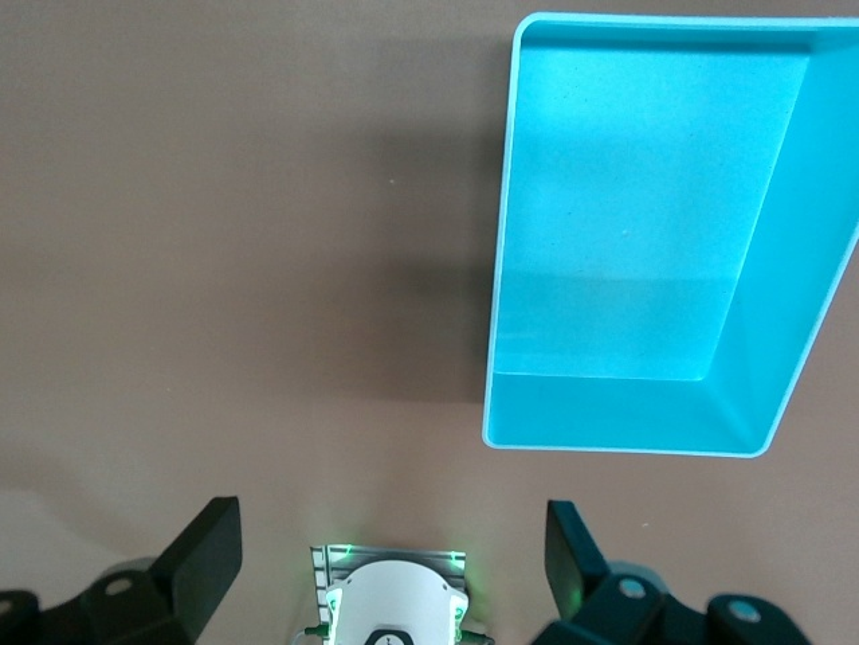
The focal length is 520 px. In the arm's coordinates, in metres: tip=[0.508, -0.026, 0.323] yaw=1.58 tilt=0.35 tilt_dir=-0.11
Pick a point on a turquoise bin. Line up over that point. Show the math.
Turquoise bin: at (681, 184)
Where the gripper would land: (431, 227)
Gap right in the image ≈ 0.209 m
Gap up in the image ≈ 0.037 m
Image right, in the arm's axes = (cos(yaw), sin(yaw)) = (cos(1.58), sin(1.58)) = (-0.009, 1.000)
Image up, in the arm's axes = (-sin(yaw), cos(yaw)) = (-1.000, -0.009)
Move = gap right × image right + gap up × image up = 0.209 × (-0.009, 1.000) + 0.037 × (-1.000, -0.009) = (-0.039, 0.209) m
Goal = tip + move = (0.508, -0.026) + (-0.039, 0.209) = (0.469, 0.183) m
Length of the move = √((-0.039)² + 0.209²) = 0.213 m
Lined up already (within 0.02 m)? 0.213 ≥ 0.02, so no
